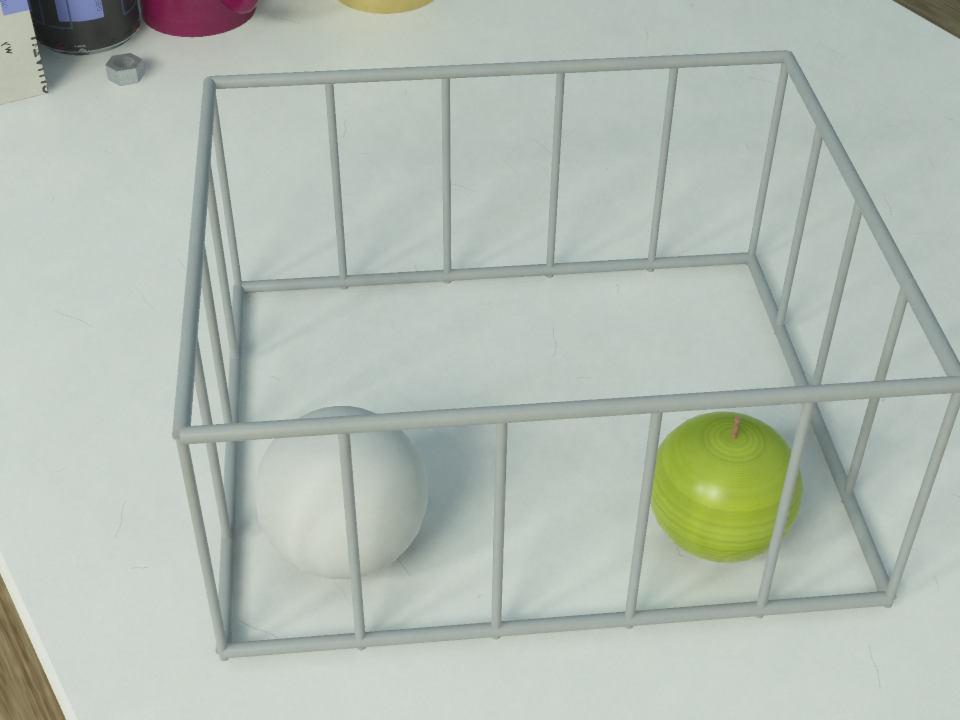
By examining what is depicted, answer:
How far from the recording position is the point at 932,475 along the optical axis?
18.95 inches

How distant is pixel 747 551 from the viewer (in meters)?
0.52

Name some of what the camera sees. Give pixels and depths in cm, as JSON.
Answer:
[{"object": "ball", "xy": [317, 502], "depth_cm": 49.7}]

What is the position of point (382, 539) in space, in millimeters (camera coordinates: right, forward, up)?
(-36, 505, -66)

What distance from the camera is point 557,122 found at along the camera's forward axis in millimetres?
622

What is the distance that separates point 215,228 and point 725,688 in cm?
27.8

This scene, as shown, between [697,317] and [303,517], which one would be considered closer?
[303,517]

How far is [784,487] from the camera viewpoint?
48.0cm

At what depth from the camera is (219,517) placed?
53.8 cm

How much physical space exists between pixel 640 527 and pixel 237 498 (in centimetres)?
18.1

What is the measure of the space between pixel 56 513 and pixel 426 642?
16.8 cm

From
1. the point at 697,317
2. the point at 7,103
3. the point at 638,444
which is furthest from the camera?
the point at 7,103

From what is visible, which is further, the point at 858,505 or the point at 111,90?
the point at 111,90

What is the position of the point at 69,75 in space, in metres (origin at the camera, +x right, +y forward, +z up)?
(-0.247, 0.822, 0.171)

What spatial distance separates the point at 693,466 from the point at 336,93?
0.39 m

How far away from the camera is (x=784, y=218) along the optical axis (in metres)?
0.72

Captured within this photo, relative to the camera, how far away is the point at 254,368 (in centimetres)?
63.1

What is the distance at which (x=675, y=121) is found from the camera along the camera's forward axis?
2.593 ft
